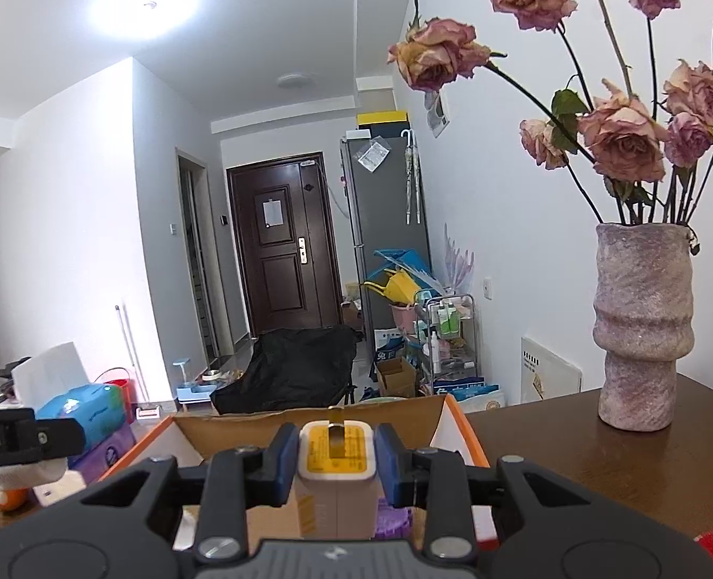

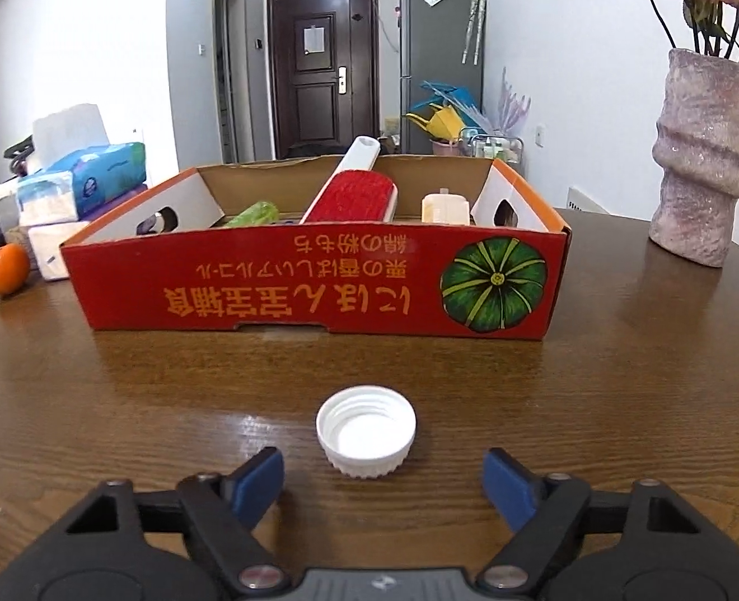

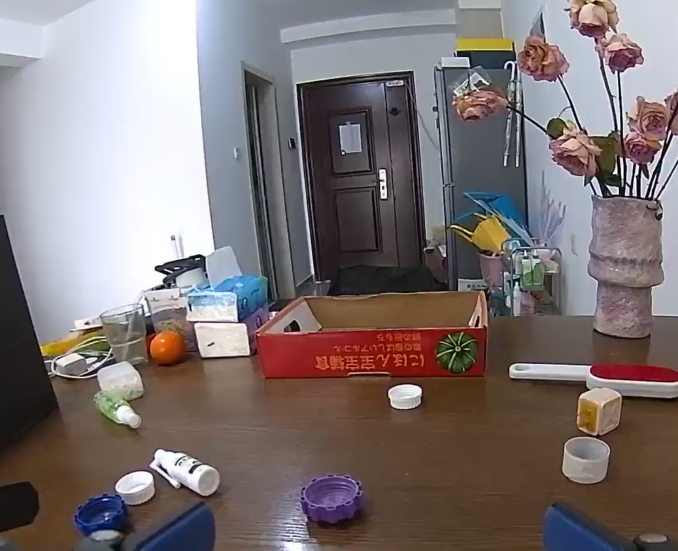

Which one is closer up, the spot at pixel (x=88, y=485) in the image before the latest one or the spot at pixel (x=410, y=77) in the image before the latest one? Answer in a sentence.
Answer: Of the spot at pixel (x=88, y=485) in the image before the latest one and the spot at pixel (x=410, y=77) in the image before the latest one, the one in front from the camera's view is the spot at pixel (x=88, y=485) in the image before the latest one.
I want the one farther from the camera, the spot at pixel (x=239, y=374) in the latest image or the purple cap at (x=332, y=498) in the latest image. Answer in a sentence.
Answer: Of the spot at pixel (x=239, y=374) in the latest image and the purple cap at (x=332, y=498) in the latest image, the one with the larger depth is the spot at pixel (x=239, y=374) in the latest image.
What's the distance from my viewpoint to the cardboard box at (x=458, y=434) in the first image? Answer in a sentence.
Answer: The cardboard box at (x=458, y=434) in the first image is at a depth of 0.33 m.
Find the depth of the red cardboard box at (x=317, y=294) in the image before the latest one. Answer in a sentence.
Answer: The red cardboard box at (x=317, y=294) in the image before the latest one has a depth from the camera of 0.23 m.
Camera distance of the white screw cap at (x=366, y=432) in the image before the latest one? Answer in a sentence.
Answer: The camera's distance to the white screw cap at (x=366, y=432) in the image before the latest one comes out to 0.16 m.
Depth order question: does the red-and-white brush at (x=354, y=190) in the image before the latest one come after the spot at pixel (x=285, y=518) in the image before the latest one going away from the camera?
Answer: Yes
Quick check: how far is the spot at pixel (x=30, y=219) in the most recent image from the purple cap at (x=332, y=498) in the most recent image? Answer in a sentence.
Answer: The spot at pixel (x=30, y=219) in the most recent image and the purple cap at (x=332, y=498) in the most recent image sit about 3.85 m from each other.
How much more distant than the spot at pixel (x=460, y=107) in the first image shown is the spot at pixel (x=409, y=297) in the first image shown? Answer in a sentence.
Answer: Measured from the camera, the spot at pixel (x=409, y=297) in the first image shown sits behind the spot at pixel (x=460, y=107) in the first image shown by 0.82 m.
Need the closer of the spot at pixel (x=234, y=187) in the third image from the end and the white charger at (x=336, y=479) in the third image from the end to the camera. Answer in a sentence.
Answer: Measured from the camera, the closer of the spot at pixel (x=234, y=187) in the third image from the end and the white charger at (x=336, y=479) in the third image from the end is the white charger at (x=336, y=479) in the third image from the end.
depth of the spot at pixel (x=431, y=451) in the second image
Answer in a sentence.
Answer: The spot at pixel (x=431, y=451) in the second image sits 0.17 m from the camera.
